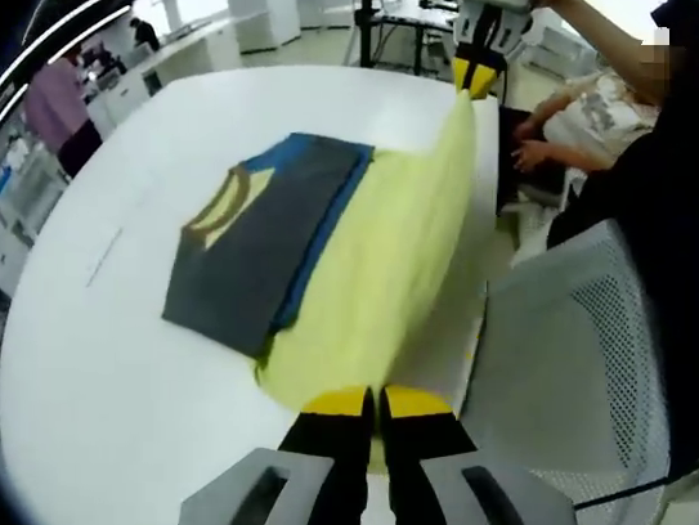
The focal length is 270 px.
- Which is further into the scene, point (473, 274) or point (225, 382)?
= point (473, 274)
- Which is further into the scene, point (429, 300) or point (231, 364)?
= point (231, 364)
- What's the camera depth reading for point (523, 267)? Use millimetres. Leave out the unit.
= 249
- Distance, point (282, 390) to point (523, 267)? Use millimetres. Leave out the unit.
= 275
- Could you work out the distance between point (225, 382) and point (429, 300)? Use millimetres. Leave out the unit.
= 218
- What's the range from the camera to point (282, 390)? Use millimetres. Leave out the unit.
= 231
